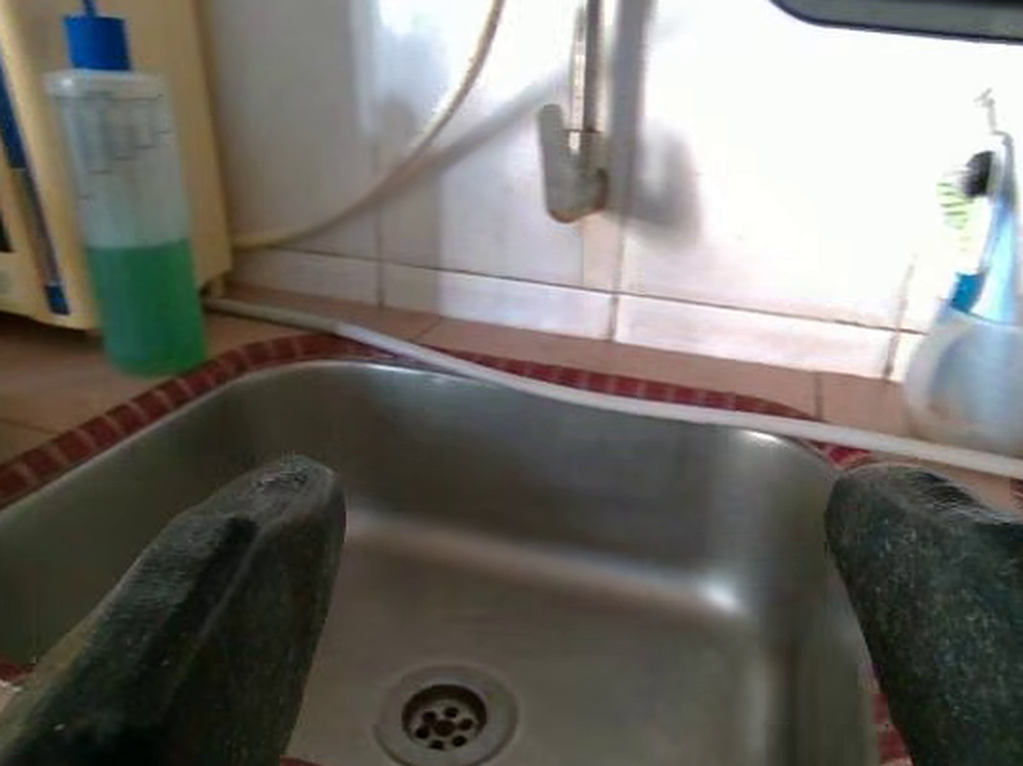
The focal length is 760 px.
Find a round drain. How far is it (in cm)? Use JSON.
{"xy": [449, 717], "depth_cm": 45.2}
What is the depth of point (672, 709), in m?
0.444
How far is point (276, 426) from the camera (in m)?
0.515
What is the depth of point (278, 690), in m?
0.078
